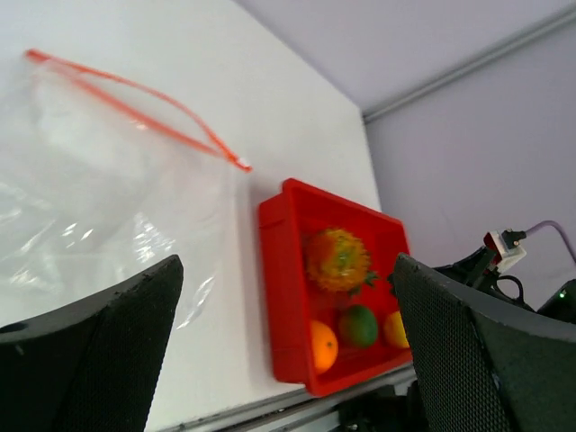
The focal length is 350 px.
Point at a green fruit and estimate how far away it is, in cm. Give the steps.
Position in the image: (356, 323)
Edge pixels: (358, 305), (358, 346)
Size in pixels = 346 - 305 = 41 px
Real size ≈ 6.9 cm
Distance = focal length × real size / size in pixels = 350 × 6.9 / 41 = 58.9 cm
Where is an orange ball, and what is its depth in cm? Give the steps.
Position in the image: (325, 342)
Edge pixels: (323, 323), (326, 370)
Size in pixels = √((326 - 323)² + (370 - 323)²) = 47 px
Real size ≈ 6.0 cm
Distance = focal length × real size / size in pixels = 350 × 6.0 / 47 = 44.7 cm
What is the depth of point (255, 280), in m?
0.50
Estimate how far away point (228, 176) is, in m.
0.52
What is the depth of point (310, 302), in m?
0.57
